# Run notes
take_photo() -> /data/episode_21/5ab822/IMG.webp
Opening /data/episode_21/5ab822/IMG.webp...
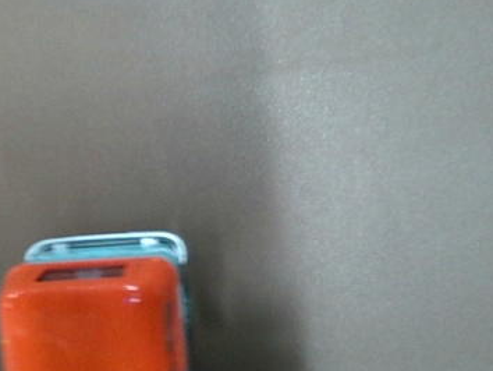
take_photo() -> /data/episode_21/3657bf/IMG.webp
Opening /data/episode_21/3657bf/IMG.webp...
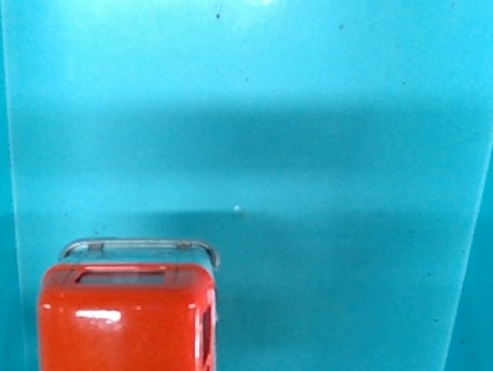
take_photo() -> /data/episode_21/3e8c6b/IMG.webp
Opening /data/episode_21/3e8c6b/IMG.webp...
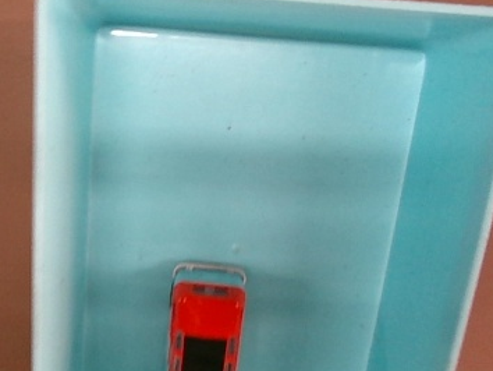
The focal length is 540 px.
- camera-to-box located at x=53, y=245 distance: 0.30 meters
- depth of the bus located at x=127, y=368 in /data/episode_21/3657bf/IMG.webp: 0.13 meters
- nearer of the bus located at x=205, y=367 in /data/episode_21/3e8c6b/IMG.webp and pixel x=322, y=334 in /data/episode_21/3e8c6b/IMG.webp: the bus located at x=205, y=367 in /data/episode_21/3e8c6b/IMG.webp
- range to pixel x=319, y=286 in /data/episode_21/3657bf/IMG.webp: 0.27 meters
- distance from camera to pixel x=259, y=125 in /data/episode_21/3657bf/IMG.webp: 0.25 meters
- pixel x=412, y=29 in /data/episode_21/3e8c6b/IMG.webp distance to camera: 0.32 meters
